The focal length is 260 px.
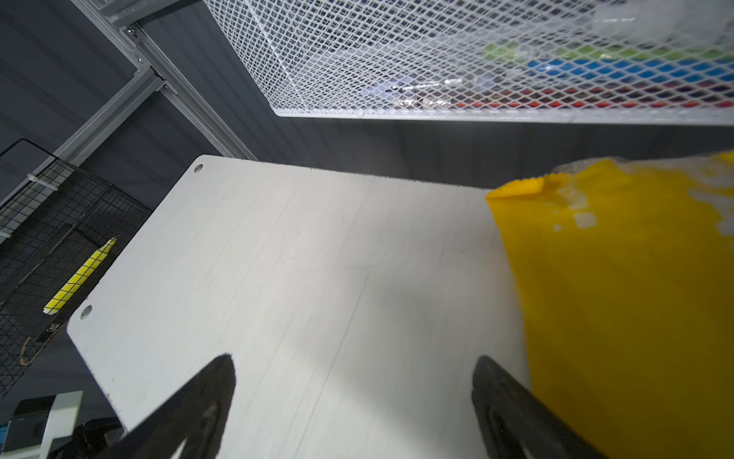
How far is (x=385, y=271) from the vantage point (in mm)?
144

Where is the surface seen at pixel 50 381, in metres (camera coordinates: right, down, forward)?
(-0.593, 0.288, 0.500)

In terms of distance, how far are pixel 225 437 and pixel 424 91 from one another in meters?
0.23

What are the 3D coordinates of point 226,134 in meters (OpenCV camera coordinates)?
(-0.328, -0.215, 0.662)

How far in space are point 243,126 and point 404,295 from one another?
0.61 metres

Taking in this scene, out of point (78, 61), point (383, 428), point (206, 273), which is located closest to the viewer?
point (383, 428)

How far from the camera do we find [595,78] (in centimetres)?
14.5

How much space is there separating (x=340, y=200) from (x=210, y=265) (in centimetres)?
11.4

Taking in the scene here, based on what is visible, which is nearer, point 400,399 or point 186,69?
point 400,399

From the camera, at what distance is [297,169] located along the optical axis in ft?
0.73

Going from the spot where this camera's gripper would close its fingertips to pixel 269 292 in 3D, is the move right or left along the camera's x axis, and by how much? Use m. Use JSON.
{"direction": "left", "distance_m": 0.054}

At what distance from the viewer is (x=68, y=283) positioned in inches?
14.89

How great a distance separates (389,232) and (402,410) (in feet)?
0.27

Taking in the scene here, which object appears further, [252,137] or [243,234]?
[252,137]

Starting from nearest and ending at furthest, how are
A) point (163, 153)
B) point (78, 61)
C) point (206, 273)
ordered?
point (206, 273) → point (78, 61) → point (163, 153)

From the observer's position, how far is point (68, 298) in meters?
0.38

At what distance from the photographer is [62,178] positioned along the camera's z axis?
0.44 m

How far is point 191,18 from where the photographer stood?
1.317ft

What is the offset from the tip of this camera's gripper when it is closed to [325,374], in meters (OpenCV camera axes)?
(-0.013, 0.020, 0.035)

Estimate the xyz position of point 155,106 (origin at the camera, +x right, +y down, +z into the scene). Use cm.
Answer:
(-42.3, -23.5, 54.9)

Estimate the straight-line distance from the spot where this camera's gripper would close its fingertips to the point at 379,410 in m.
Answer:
0.04

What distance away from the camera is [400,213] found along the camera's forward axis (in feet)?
0.52

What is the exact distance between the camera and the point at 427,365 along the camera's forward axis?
11.4 centimetres

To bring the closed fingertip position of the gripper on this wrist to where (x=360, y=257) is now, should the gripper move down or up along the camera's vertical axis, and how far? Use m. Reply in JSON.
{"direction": "up", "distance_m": 0.032}

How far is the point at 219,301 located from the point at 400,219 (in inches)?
5.33

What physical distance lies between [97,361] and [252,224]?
0.494ft

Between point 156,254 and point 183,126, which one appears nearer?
point 156,254
